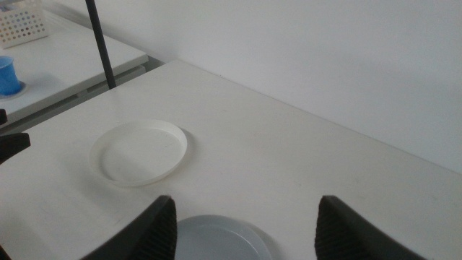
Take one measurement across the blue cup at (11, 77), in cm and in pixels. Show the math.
True span ≈ 9.1 cm
Opposite edges: (11, 57), (11, 94)
Span in pixels = 94 - 57 = 37 px
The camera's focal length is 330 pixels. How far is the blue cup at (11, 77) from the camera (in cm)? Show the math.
Depth = focal length · true span / span in pixels = 330 · 9.1 / 37 = 81.2 cm
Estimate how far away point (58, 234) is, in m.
0.51
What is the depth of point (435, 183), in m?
0.58
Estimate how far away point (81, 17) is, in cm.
120.6
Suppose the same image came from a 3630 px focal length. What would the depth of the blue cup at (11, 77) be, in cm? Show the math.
Depth = focal length · true span / span in pixels = 3630 · 9.1 / 37 = 892.8 cm
